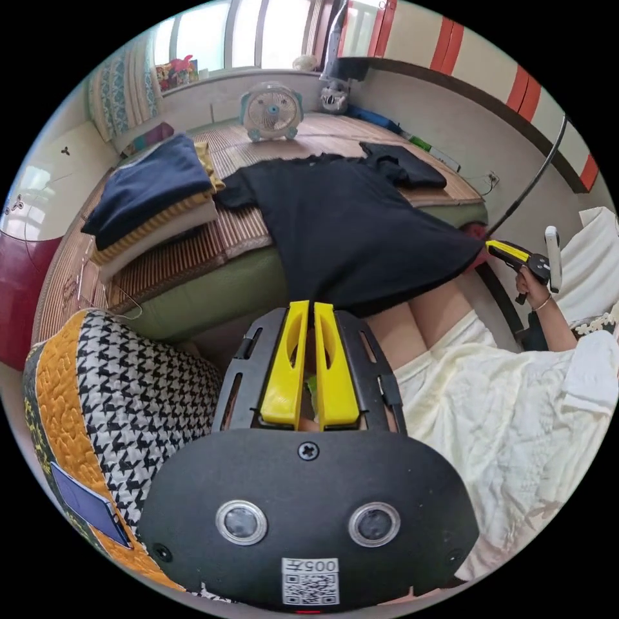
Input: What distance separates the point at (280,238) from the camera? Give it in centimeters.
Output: ~37.2 centimeters
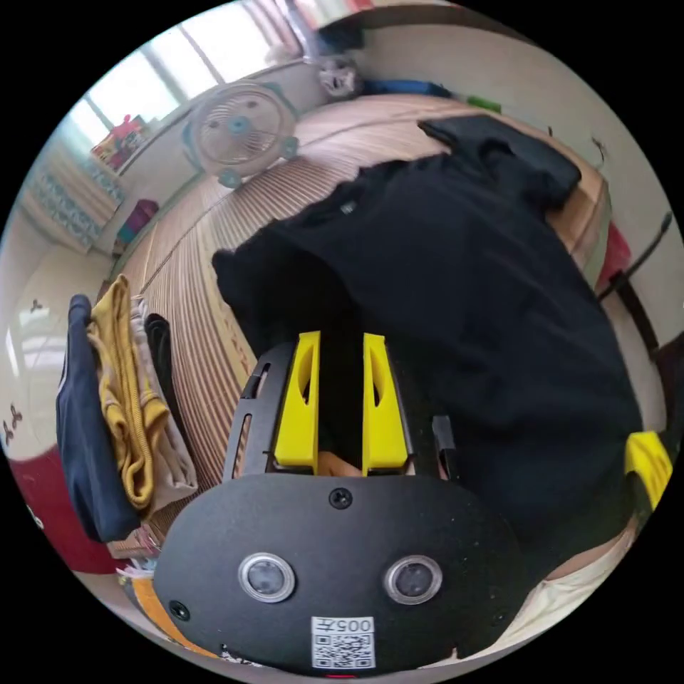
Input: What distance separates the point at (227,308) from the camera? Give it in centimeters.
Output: ~26.6 centimeters
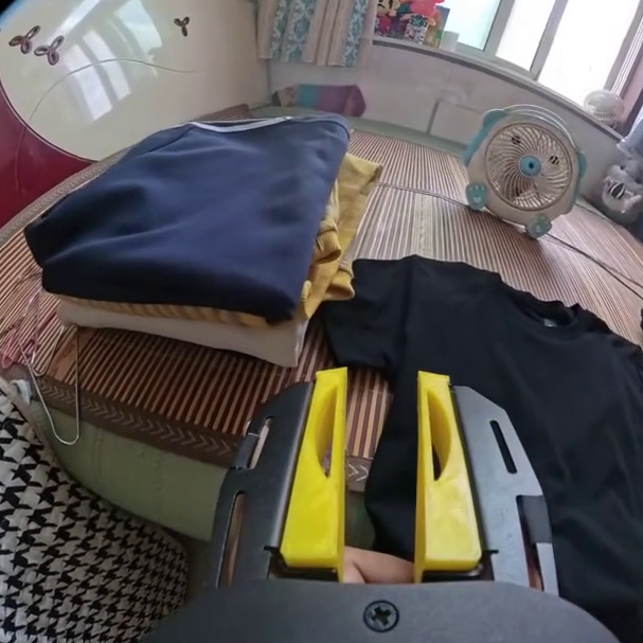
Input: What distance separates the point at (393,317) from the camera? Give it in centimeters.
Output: ~37.9 centimeters
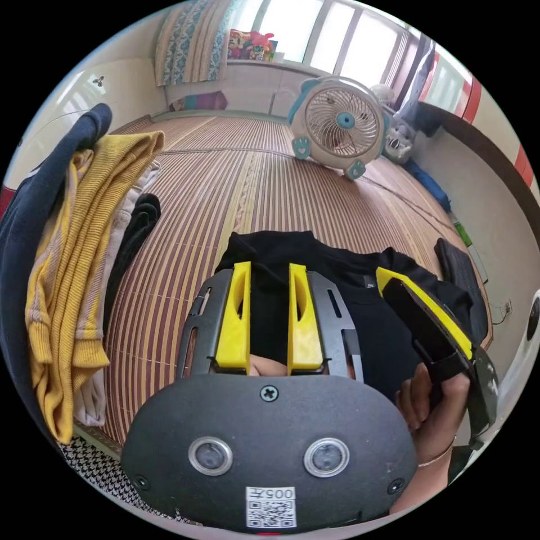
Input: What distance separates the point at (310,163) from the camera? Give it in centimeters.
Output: ~42.2 centimeters
